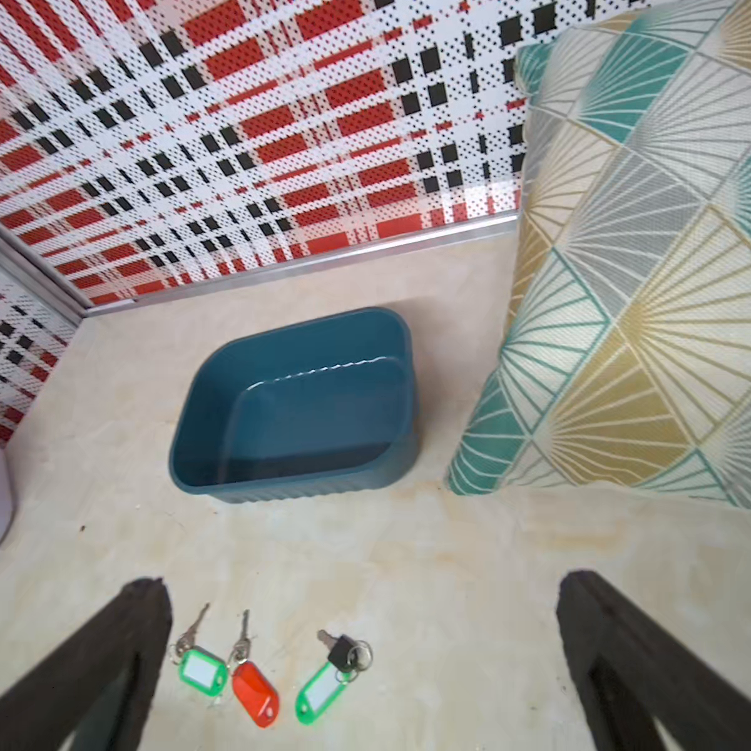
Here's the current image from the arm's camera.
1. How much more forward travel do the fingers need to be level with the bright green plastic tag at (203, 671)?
145 mm
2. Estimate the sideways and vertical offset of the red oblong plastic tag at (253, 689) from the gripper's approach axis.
left 85 mm, then down 267 mm
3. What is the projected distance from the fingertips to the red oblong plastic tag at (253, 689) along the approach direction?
126 mm
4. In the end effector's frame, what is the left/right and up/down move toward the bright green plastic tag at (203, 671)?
left 133 mm, then down 279 mm
